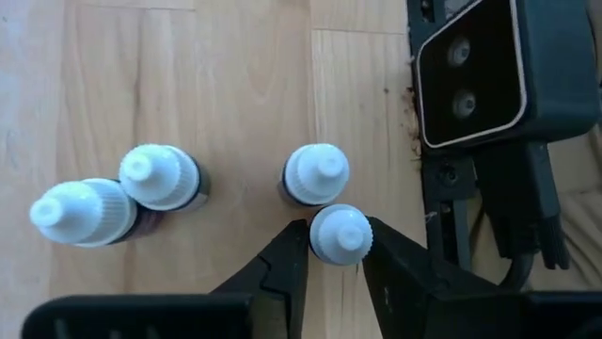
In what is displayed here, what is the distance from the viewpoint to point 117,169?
10.9 cm

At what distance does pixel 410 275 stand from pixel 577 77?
0.232 ft

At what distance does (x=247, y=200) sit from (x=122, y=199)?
0.045m

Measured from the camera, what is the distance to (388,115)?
128 millimetres

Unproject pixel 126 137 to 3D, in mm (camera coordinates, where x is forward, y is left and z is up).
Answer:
(110, 64, 13)

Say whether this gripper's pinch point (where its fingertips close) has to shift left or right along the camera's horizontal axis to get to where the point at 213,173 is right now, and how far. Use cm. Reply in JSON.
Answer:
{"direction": "left", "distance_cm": 4.4}

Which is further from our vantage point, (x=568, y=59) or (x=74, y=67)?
(x=74, y=67)

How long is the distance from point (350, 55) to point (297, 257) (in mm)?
91

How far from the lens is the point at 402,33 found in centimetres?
13.4

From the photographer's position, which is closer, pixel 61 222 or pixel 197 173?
pixel 61 222

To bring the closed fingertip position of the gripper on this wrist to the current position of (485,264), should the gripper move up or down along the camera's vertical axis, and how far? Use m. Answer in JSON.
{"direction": "down", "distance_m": 0.018}

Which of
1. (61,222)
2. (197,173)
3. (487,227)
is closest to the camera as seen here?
(61,222)

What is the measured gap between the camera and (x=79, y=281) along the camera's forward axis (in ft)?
0.337

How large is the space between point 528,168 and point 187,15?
5.19 inches

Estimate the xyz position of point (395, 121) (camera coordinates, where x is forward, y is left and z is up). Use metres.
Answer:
(0.128, -0.039, 0.021)

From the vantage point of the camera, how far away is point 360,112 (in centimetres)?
12.6

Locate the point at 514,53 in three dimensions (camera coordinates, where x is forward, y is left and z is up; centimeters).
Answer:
(8.2, -5.7, 3.3)

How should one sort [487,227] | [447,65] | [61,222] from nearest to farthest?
[61,222]
[447,65]
[487,227]

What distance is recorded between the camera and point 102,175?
108mm

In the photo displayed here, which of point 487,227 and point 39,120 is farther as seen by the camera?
point 487,227

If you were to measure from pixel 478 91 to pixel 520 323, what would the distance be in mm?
76

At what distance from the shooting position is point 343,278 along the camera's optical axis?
11.8 cm

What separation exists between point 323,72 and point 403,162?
50 mm

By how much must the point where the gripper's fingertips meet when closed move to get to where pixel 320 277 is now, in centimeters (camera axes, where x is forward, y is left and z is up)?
(0.7, 0.4, -2.1)

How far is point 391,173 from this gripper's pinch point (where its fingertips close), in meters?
0.036

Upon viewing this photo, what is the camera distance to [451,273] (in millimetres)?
65

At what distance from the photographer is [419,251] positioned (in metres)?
0.077
